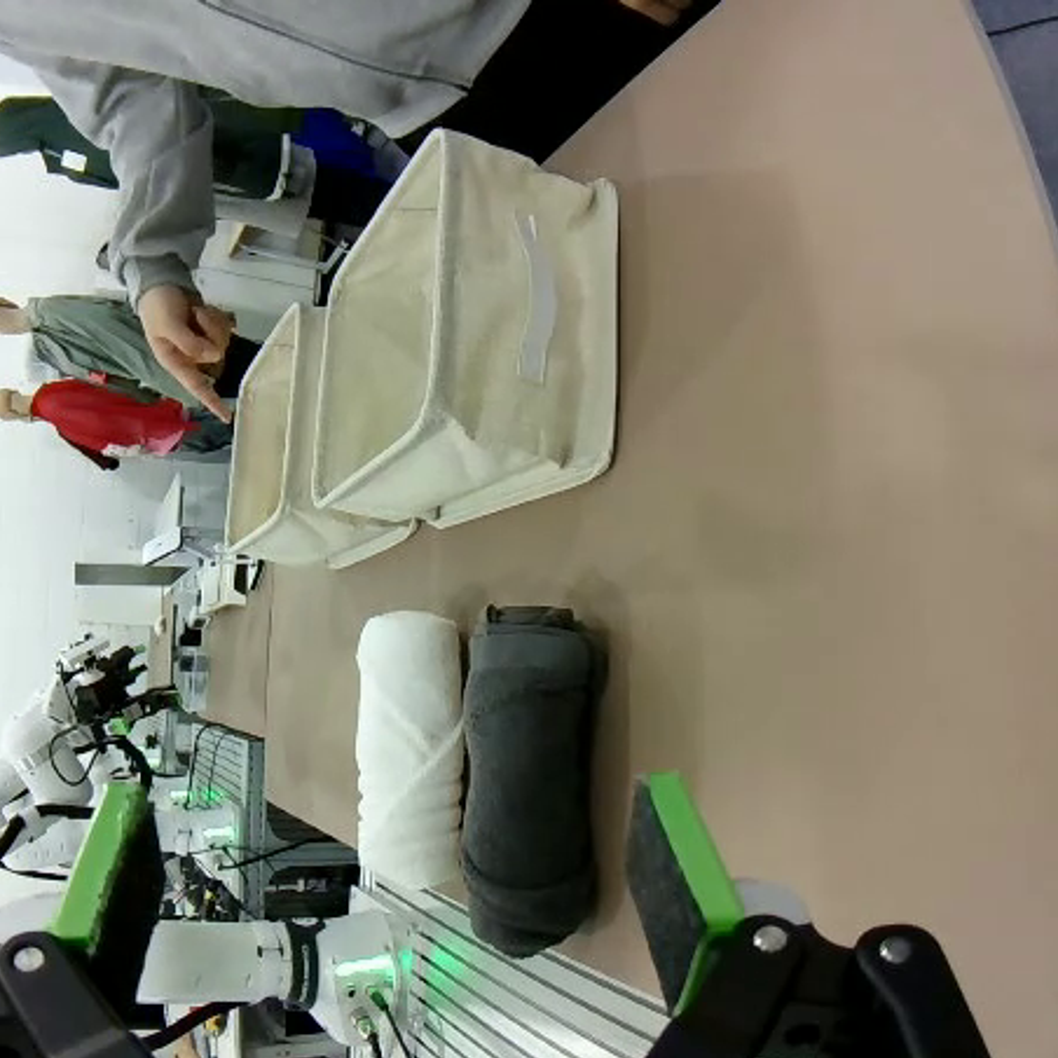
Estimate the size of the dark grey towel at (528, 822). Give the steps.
Real size ≈ 21.1 cm
Edge pixels: (524, 954), (536, 607)
Size in the image = √((536 − 524)² + (954 − 607)²) = 347 px
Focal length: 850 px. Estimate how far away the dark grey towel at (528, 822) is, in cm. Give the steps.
Depth = focal length × real size / size in the image = 850 × 21.1 / 347 = 51.7 cm
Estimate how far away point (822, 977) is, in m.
0.095
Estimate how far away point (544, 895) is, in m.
0.466
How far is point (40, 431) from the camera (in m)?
5.385
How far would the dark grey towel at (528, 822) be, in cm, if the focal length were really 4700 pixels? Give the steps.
Depth = focal length × real size / size in the image = 4700 × 21.1 / 347 = 285.8 cm
